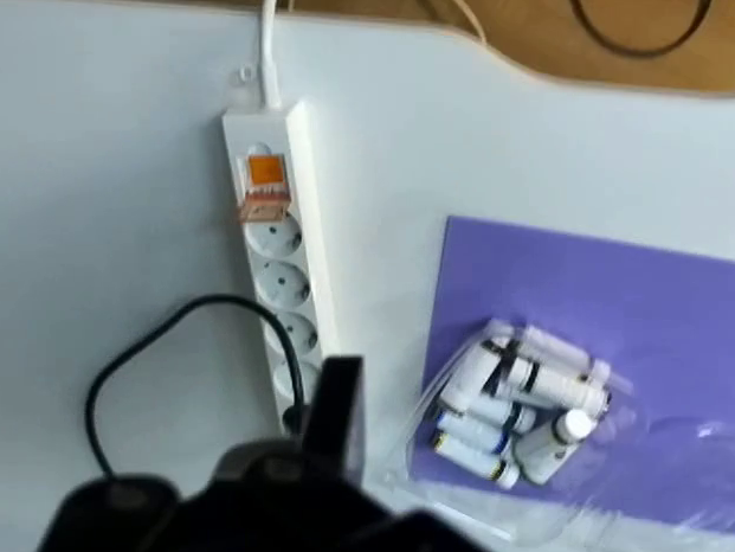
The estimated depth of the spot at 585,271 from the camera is 63.2 centimetres.
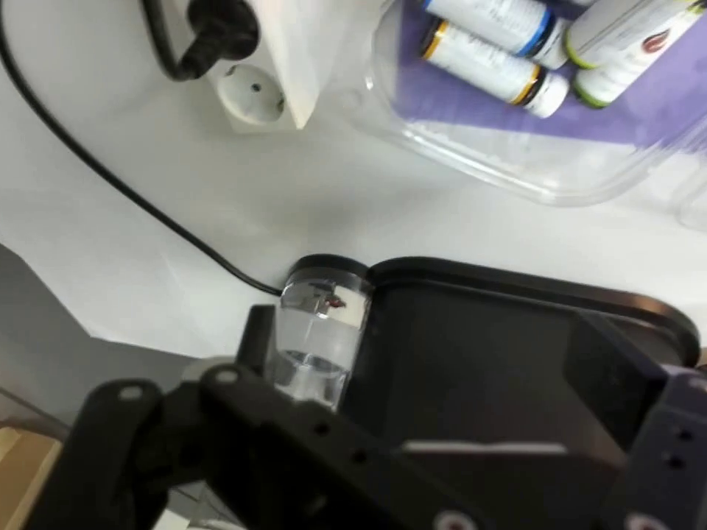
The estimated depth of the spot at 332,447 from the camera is 8.7 centimetres.
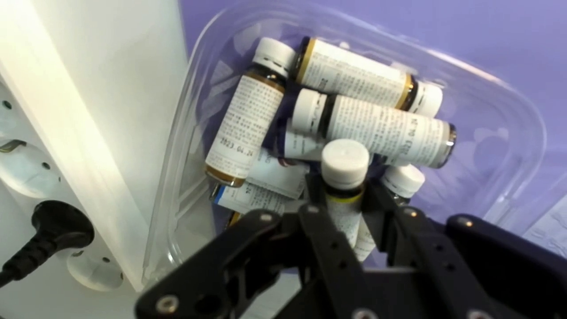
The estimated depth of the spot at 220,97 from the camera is 19.6 centimetres.
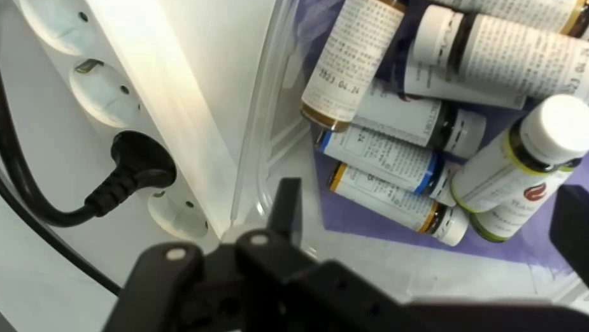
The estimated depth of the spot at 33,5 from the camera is 23.2 centimetres.
